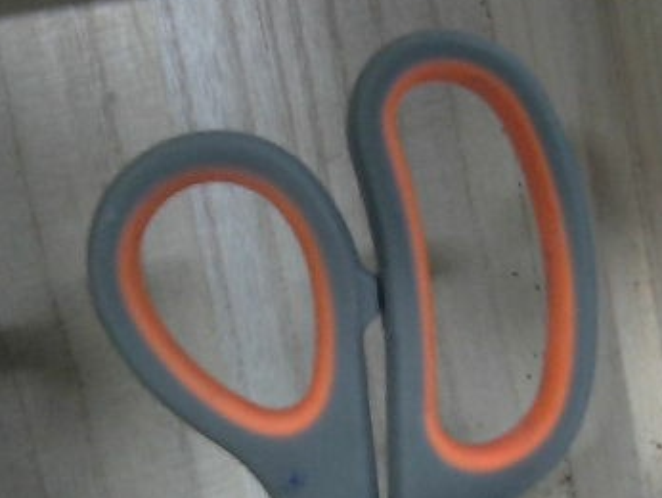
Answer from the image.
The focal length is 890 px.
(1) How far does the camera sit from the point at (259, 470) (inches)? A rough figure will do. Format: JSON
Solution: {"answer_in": 5}
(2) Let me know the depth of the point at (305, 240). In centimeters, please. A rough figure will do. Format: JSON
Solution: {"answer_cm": 14}
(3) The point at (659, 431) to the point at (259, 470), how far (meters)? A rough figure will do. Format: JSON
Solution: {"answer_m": 0.09}
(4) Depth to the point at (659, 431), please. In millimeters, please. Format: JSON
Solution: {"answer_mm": 174}
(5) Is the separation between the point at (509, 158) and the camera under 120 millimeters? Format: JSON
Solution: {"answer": false}
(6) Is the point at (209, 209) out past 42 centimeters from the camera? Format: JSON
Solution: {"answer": false}
